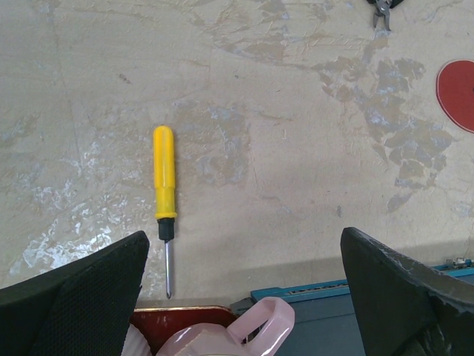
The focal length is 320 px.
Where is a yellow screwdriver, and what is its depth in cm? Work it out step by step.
Location: (165, 215)
Edge pixels: (163, 126), (168, 298)
Apparent size = √((168 - 163)² + (298 - 126)²) = 172 px
True size ≈ 14.7 cm
Distance from the camera = focal length · true size / apparent size = 320 · 14.7 / 172 = 27.3 cm
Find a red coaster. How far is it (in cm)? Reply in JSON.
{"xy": [469, 99], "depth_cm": 36.0}
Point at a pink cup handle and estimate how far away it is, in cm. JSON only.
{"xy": [268, 340], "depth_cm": 19.0}
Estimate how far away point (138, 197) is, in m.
0.280
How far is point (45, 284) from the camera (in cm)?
8.4
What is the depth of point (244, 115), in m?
0.309
